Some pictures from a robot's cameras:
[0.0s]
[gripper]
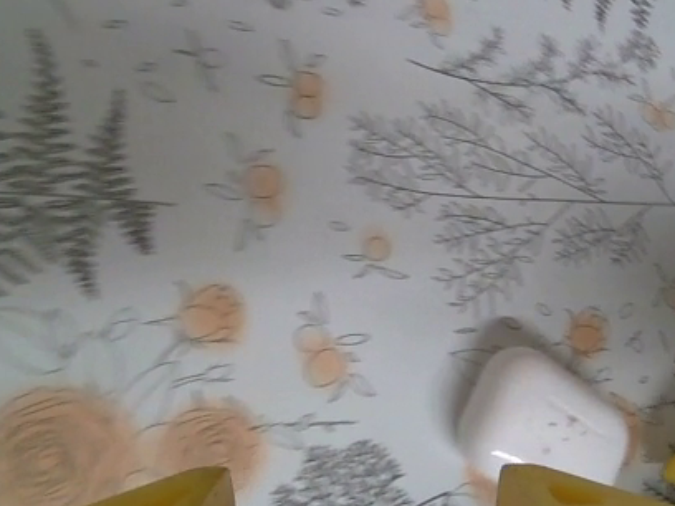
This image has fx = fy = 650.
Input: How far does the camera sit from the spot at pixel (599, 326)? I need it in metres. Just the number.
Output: 0.242
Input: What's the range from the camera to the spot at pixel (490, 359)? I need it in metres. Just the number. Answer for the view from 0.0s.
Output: 0.214
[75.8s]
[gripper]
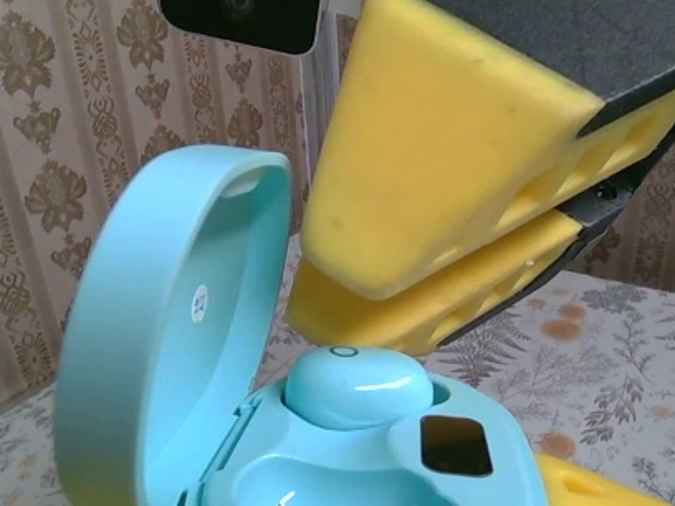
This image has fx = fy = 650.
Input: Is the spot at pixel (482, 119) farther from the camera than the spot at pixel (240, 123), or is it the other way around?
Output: spot at pixel (240, 123)
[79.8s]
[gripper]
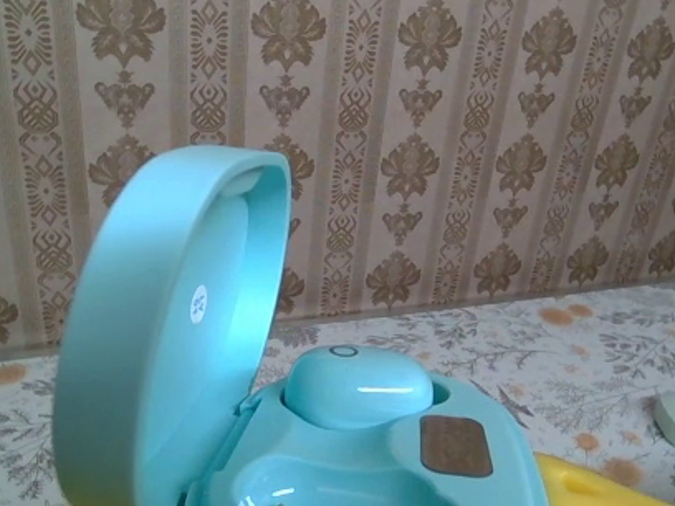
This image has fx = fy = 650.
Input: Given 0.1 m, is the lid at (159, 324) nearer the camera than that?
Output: yep
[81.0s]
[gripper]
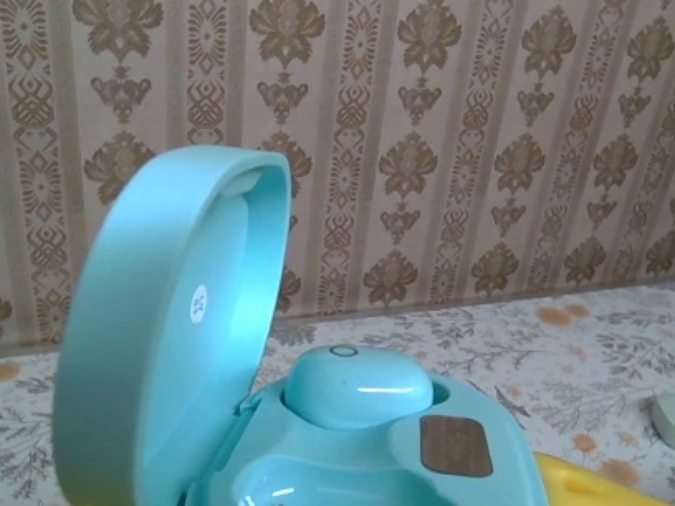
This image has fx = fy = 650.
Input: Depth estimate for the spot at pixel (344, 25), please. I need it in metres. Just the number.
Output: 0.592
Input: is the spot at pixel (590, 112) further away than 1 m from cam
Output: nope
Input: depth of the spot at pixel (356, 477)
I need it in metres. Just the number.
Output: 0.072
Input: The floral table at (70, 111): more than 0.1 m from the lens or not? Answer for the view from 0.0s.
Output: yep
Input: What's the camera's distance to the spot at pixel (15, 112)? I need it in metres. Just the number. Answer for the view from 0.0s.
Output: 0.182
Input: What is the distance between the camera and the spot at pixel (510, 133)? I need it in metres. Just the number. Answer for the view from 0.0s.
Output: 0.240
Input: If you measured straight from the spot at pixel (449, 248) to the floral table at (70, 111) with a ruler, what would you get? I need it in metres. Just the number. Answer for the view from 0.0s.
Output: 0.128
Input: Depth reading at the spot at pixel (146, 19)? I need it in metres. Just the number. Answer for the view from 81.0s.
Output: 0.535
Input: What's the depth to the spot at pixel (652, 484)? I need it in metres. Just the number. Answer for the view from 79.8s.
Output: 0.521
